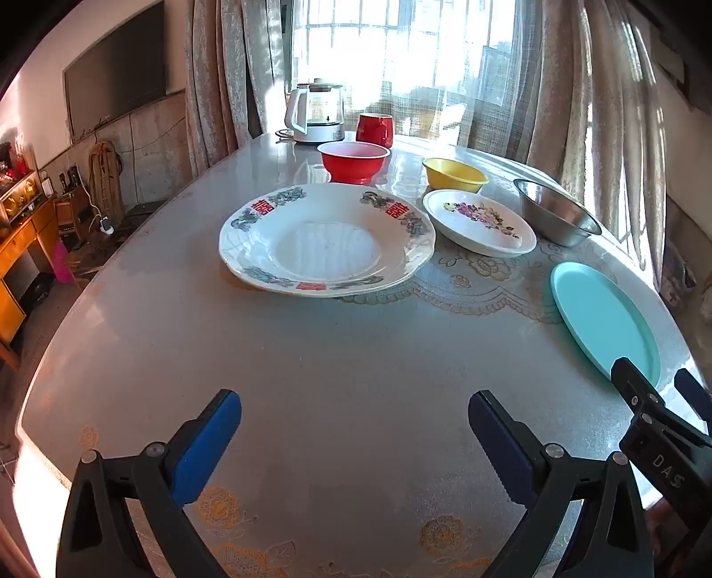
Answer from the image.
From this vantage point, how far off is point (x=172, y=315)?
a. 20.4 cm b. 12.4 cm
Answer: a. 20.4 cm
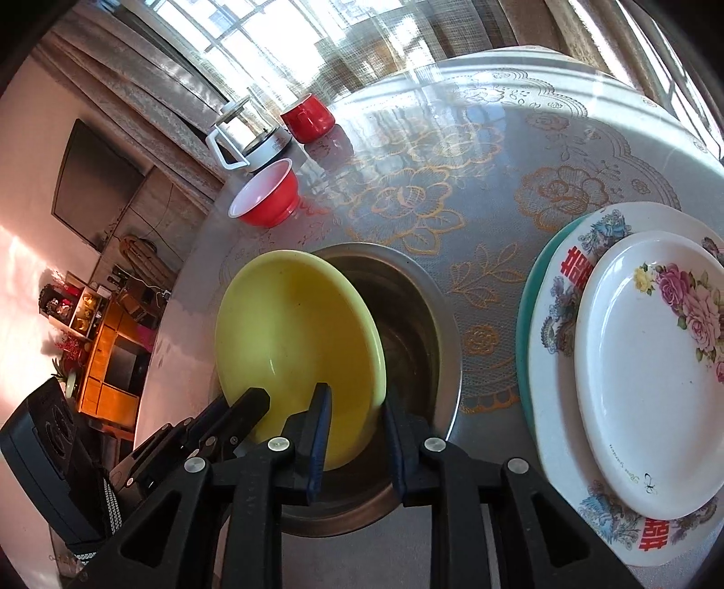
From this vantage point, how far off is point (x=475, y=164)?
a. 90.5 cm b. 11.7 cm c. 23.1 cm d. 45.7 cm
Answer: c. 23.1 cm
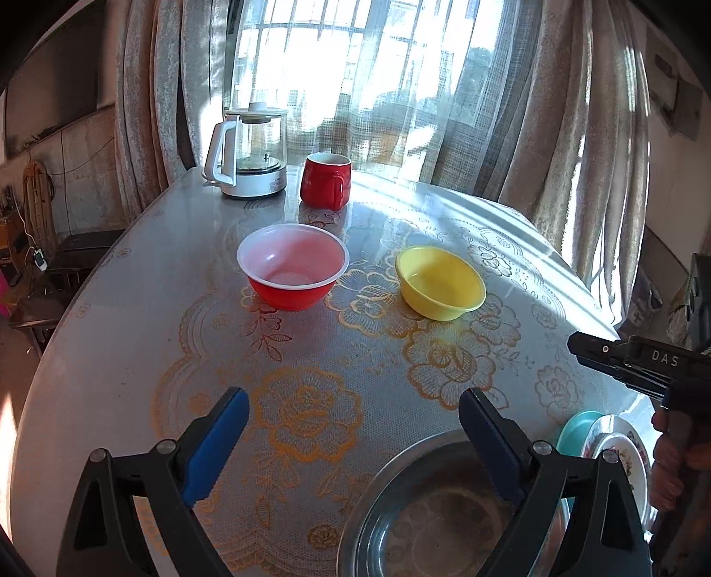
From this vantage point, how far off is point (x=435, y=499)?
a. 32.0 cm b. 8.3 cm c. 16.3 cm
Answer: c. 16.3 cm
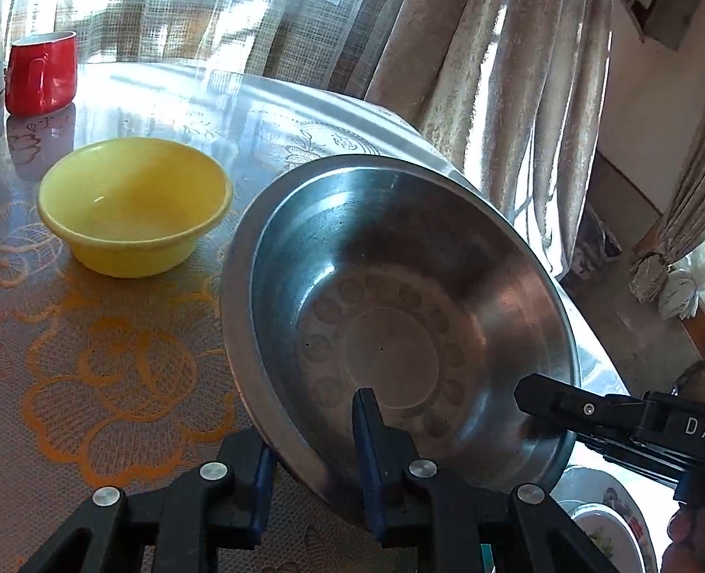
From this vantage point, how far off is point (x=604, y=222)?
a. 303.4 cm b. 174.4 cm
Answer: b. 174.4 cm
